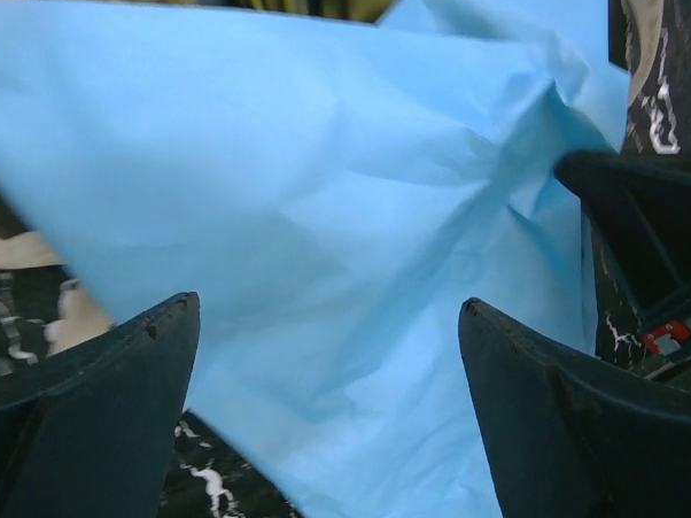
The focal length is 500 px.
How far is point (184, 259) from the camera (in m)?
0.19
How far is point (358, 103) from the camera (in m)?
0.19
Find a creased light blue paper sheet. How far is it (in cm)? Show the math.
Location: (287, 164)
Edges: (215, 427), (244, 13)
Span in the image = √((244 − 215)² + (427 − 13)²) = 415 px
True span ≈ 16.9 cm
Distance from the camera = focal length × true span / span in the image = 500 × 16.9 / 415 = 20.4 cm
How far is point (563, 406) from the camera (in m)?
0.08
